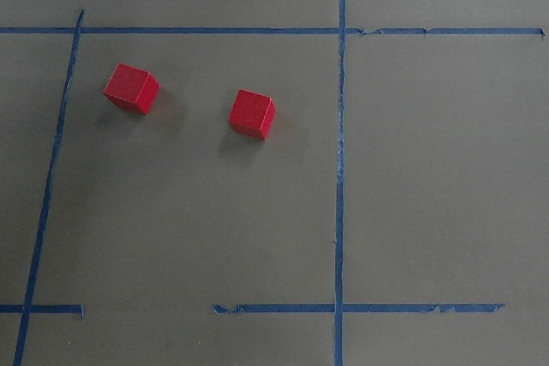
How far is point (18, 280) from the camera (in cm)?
76.3
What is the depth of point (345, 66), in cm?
87.4
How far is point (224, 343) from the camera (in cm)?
73.9
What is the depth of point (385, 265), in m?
0.778
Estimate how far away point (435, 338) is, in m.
0.741
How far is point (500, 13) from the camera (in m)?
0.907
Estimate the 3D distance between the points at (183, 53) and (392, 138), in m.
0.340
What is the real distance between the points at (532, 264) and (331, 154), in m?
0.308
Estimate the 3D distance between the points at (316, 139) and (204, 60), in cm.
21.2
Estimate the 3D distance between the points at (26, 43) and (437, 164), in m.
0.642
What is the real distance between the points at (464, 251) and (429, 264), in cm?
5.2
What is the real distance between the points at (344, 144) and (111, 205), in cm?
32.9
